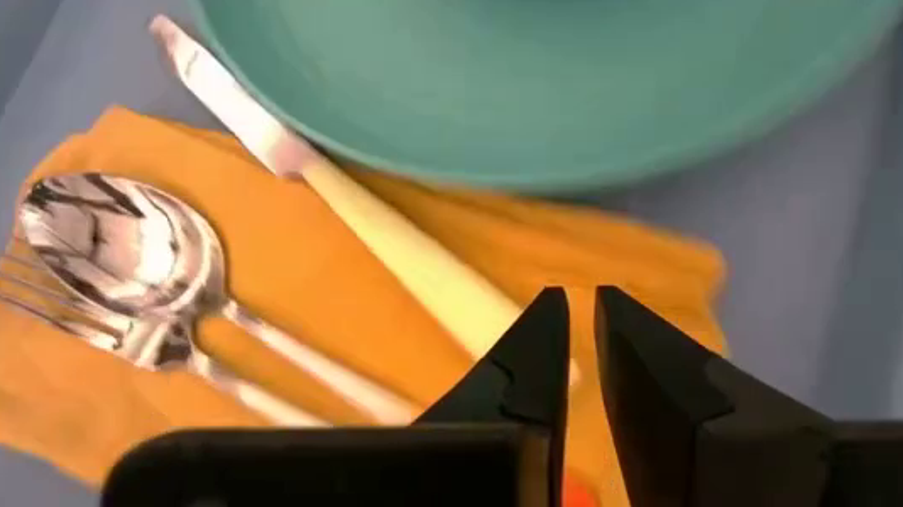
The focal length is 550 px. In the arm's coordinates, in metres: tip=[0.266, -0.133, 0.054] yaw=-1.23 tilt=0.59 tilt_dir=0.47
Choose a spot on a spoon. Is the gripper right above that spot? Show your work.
Spoon: pixel (125, 244)
Spot straight below the gripper: (574, 315)
Offset right in the picture ≈ -0.143 m
Offset up in the picture ≈ 0.022 m
Picture right, in the arm's axes = (cos(yaw), sin(yaw)) = (cos(-1.23), sin(-1.23)) = (0.334, -0.942)
Picture up, in the arm's axes = (-sin(yaw), cos(yaw)) = (0.942, 0.334)
Move = offset right × picture right + offset up × picture up = -0.143 × (0.334, -0.942) + 0.022 × (0.942, 0.334) = (-0.027, 0.142) m
Goal = tip + move = (0.266, -0.133) + (-0.027, 0.142) = (0.239, 0.009) m
Length of the move = √((-0.027)² + 0.142²) = 0.145 m
Lined up (within 0.02 m)? 0.145 ≥ 0.02, so no
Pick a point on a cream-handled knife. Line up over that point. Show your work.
Cream-handled knife: pixel (457, 294)
Spot straight below the gripper: (574, 315)
Offset right in the picture ≈ -0.035 m
Offset up in the picture ≈ 0.006 m
Picture right, in the arm's axes = (cos(yaw), sin(yaw)) = (cos(-1.23), sin(-1.23)) = (0.334, -0.942)
Picture up, in the arm's axes = (-sin(yaw), cos(yaw)) = (0.942, 0.334)
Move = offset right × picture right + offset up × picture up = -0.035 × (0.334, -0.942) + 0.006 × (0.942, 0.334) = (-0.006, 0.035) m
Goal = tip + move = (0.266, -0.133) + (-0.006, 0.035) = (0.260, -0.098) m
Length of the move = √((-0.006)² + 0.035²) = 0.036 m
Lined up already (within 0.02 m)? 0.036 ≥ 0.02, so no
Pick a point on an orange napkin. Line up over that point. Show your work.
Orange napkin: pixel (70, 404)
Spot straight below the gripper: (574, 315)
Offset right in the picture ≈ -0.158 m
Offset up in the picture ≈ -0.028 m
Picture right, in the arm's axes = (cos(yaw), sin(yaw)) = (cos(-1.23), sin(-1.23)) = (0.334, -0.942)
Picture up, in the arm's axes = (-sin(yaw), cos(yaw)) = (0.942, 0.334)
Move = offset right × picture right + offset up × picture up = -0.158 × (0.334, -0.942) + (-0.028) × (0.942, 0.334) = (-0.079, 0.139) m
Goal = tip + move = (0.266, -0.133) + (-0.079, 0.139) = (0.187, 0.006) m
Length of the move = √((-0.079)² + 0.139²) = 0.160 m
Lined up already (within 0.02 m)? 0.160 ≥ 0.02, so no
